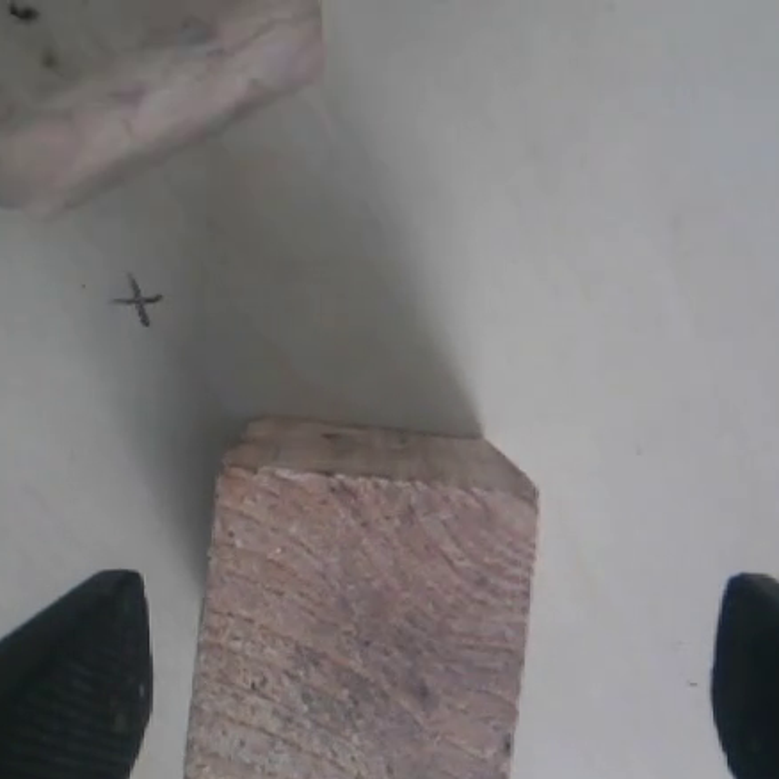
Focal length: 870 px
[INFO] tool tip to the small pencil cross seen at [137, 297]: 0.093 metres
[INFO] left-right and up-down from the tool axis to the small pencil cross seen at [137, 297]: 0.056 metres to the left and 0.029 metres up
